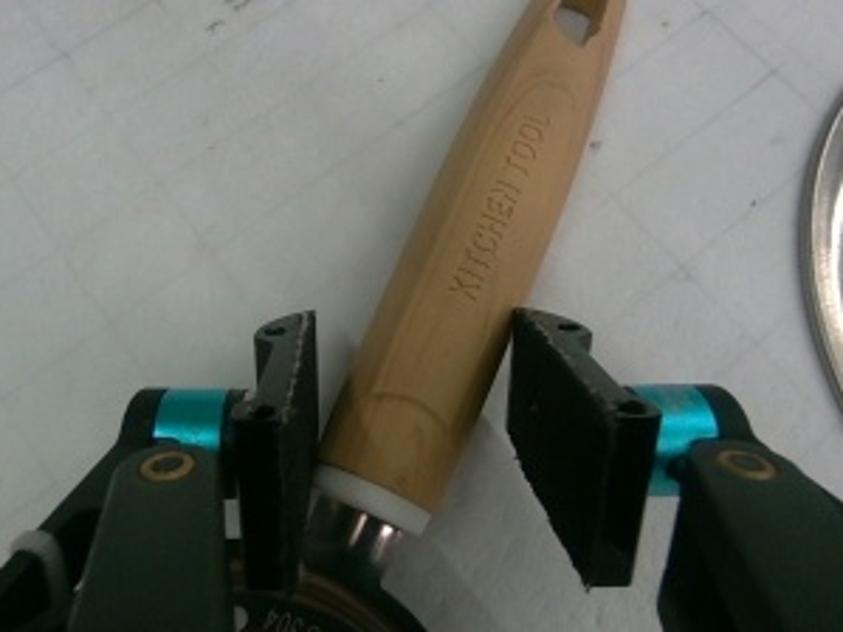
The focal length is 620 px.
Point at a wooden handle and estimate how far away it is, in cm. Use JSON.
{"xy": [415, 387], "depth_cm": 9.7}
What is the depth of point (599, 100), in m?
0.119
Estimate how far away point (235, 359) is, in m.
0.115
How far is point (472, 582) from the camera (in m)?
0.104
